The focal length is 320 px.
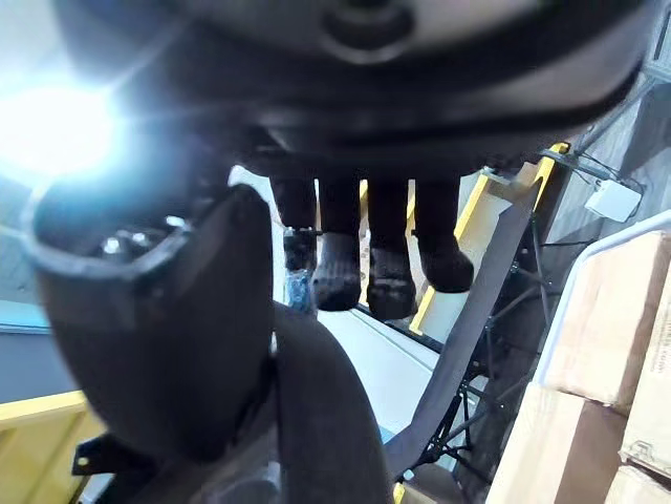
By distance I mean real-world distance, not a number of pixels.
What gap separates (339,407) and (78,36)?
0.256 feet

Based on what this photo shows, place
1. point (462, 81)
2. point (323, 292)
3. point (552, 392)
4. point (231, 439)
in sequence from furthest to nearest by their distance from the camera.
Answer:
point (552, 392) > point (323, 292) > point (231, 439) > point (462, 81)

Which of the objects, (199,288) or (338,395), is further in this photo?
(338,395)

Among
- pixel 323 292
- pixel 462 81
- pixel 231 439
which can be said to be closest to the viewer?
pixel 462 81

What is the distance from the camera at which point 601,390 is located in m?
0.36

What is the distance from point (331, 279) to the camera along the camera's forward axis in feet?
0.31

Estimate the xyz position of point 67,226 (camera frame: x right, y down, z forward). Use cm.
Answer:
(-4.1, -0.5, 4.7)

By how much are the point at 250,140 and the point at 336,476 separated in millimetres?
67

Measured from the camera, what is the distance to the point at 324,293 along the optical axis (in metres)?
0.09

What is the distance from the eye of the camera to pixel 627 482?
27.0 cm

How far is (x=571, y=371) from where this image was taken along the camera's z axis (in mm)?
425

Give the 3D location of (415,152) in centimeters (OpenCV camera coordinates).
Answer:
(1.3, -1.9, 5.4)

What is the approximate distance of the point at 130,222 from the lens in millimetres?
49

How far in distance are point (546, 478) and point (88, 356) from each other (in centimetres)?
49.9

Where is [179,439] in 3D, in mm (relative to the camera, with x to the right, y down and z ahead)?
(-31, 34, 60)

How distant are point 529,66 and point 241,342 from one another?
6.3cm

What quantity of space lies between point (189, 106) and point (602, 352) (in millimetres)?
509

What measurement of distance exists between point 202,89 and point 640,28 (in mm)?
58

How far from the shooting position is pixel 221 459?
0.07m

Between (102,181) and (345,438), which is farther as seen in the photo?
(345,438)

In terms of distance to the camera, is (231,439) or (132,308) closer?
(132,308)

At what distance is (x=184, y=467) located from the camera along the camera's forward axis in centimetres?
6.7

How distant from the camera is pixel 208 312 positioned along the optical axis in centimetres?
5.3
